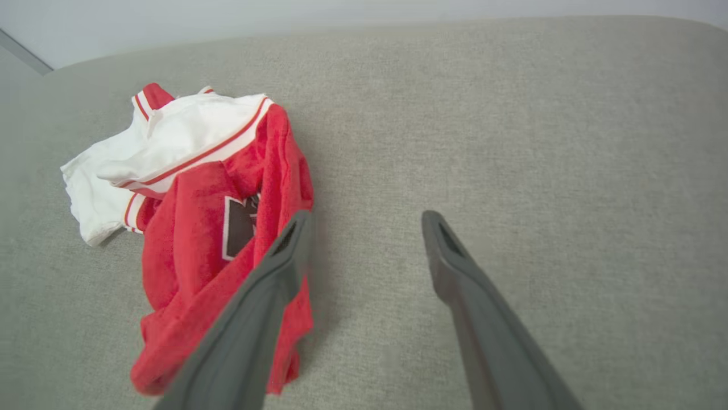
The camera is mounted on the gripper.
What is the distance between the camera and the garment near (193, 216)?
16 centimetres

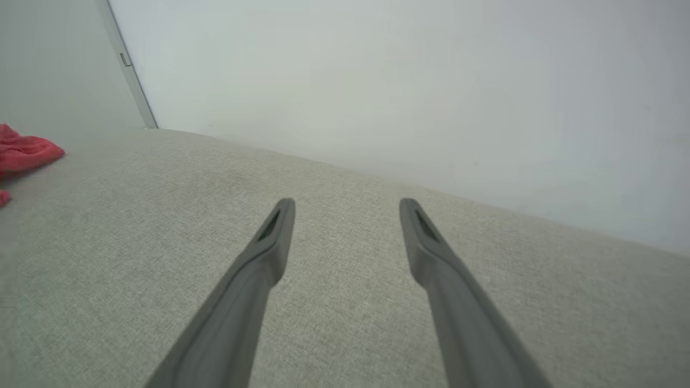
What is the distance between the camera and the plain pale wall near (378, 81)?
47 centimetres

